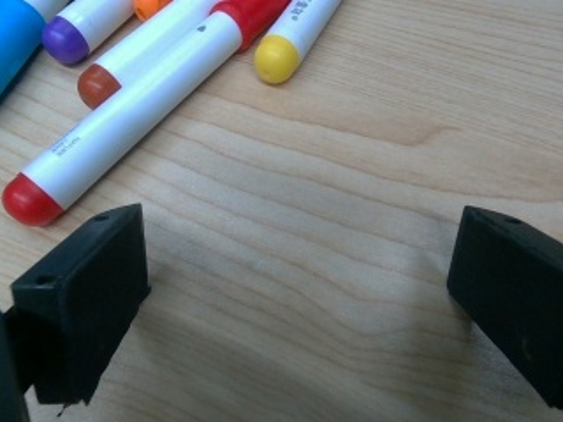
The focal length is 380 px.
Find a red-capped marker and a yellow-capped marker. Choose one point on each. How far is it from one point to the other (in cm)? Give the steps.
Red-capped marker: pixel (46, 189), depth ≈ 10.2 cm
Yellow-capped marker: pixel (287, 41), depth ≈ 12.6 cm
Gap across the image ≈ 8.3 cm
Depth gap = 12.6 − 10.2 = 2.4 cm
Straight-line distance = √(gap across the image² + depth gap²) = √(8.3² + 2.4²) = 8.6 cm
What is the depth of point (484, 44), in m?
0.144
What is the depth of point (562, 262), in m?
0.063
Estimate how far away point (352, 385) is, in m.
0.091
